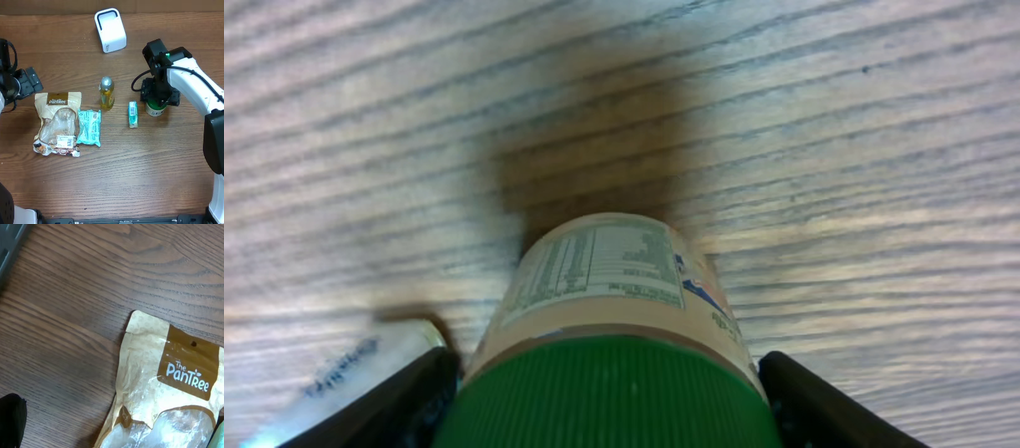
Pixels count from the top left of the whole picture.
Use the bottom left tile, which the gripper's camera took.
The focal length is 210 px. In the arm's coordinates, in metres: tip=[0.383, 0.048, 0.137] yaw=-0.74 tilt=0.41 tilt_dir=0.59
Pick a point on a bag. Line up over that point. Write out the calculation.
Bag: at (175, 376)
Where the gripper would land: (108, 354)
Error right in the image ≈ 0.067 m
Error up in the image ≈ -0.017 m
Image right, in the arm's axes = (cos(yaw), sin(yaw)) = (cos(-0.74), sin(-0.74)) = (0.738, -0.674)
Image up, in the arm's axes = (-sin(yaw), cos(yaw)) = (0.674, 0.738)
Move = error right × image right + error up × image up = 0.067 × (0.738, -0.674) + (-0.017) × (0.674, 0.738) = (0.038, -0.058) m
Goal = tip + move = (0.383, 0.048) + (0.038, -0.058) = (0.421, -0.010) m
Distance to move = √(0.038² + (-0.058)²) = 0.069 m
Lined up before the move (within 0.02 m)? 0.069 ≥ 0.02, so no
